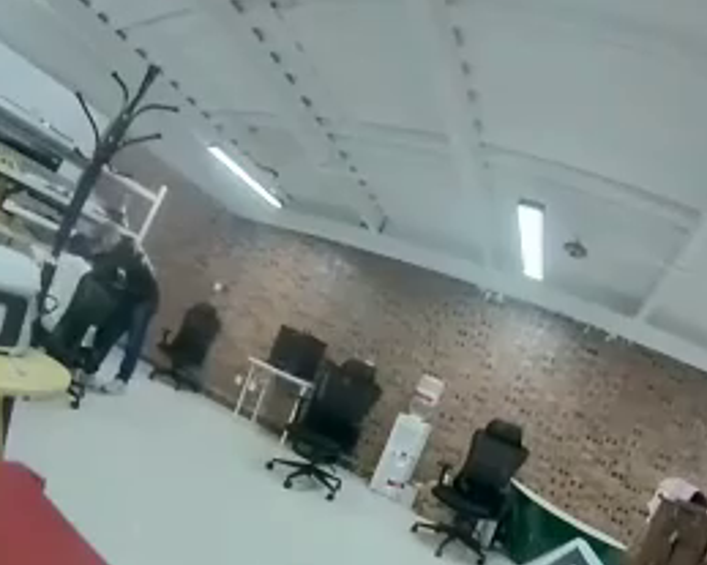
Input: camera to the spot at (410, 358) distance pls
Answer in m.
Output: 4.49 meters
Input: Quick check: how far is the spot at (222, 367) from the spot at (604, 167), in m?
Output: 4.69 meters
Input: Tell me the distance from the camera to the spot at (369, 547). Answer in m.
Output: 2.35 meters
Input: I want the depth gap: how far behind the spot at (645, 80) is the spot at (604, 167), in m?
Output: 0.74 meters
